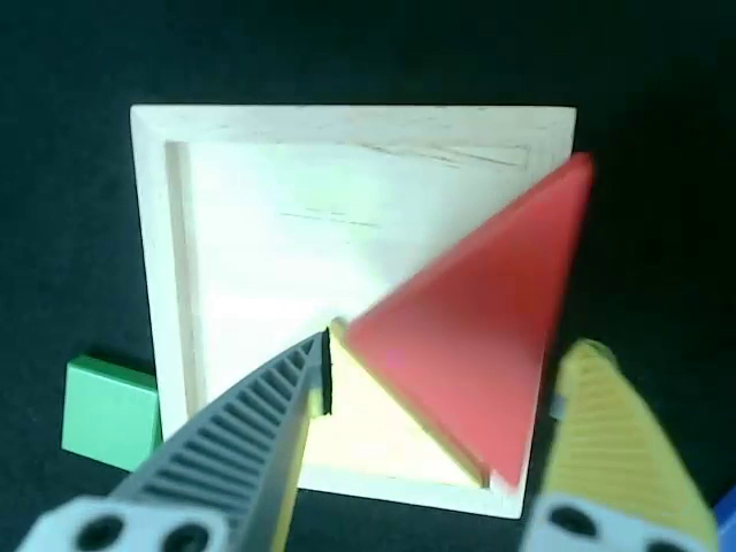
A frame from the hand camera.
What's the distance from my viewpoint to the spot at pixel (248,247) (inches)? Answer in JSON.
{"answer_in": 6}

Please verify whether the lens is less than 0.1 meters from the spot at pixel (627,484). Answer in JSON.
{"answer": true}

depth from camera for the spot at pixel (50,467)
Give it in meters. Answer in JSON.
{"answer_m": 0.20}

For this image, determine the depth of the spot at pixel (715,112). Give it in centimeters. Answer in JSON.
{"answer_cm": 13}

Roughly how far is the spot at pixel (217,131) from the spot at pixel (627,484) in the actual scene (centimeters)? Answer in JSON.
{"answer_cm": 13}

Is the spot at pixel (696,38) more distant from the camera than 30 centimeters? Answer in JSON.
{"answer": false}

